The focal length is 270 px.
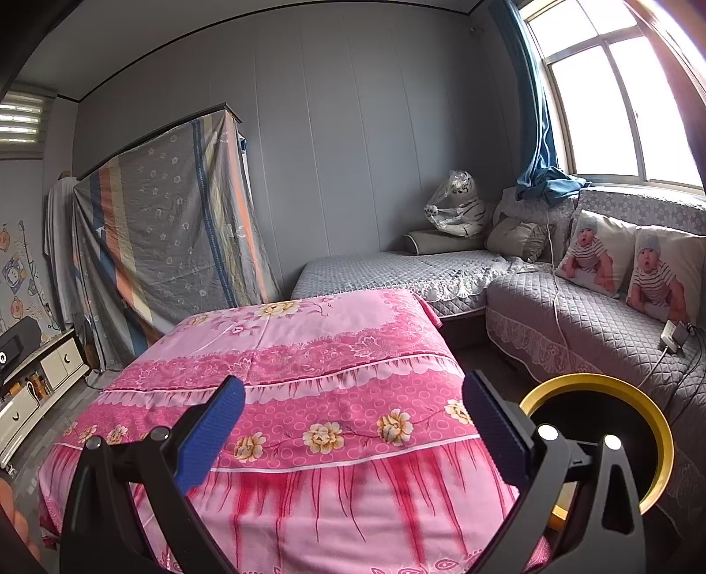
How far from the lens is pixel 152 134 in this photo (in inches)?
46.80

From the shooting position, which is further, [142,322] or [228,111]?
[142,322]

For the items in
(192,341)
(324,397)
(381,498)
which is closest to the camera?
(381,498)

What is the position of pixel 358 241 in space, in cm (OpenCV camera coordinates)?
(4.1, -46.0, 209.3)

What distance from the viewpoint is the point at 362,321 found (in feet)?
1.88

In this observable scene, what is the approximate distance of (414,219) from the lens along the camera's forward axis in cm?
208.4

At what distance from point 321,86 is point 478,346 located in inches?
86.53

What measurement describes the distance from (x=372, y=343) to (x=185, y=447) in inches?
16.88

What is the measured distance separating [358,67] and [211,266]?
1956 mm

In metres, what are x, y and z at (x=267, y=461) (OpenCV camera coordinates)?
(-0.095, 0.178, 0.252)

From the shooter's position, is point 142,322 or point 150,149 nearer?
point 150,149

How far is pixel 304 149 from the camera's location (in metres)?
1.82

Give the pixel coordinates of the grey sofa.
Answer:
(596, 327)

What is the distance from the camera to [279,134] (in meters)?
1.75

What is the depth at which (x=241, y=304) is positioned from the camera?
1579 mm

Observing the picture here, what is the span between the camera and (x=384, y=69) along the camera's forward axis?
165.5 cm

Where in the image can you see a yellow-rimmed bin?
[662,424]

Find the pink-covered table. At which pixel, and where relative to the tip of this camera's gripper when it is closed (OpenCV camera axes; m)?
(309,353), offset (-0.081, 0.061, 0.357)

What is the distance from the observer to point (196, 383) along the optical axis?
1.373 ft

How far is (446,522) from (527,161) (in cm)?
203.0
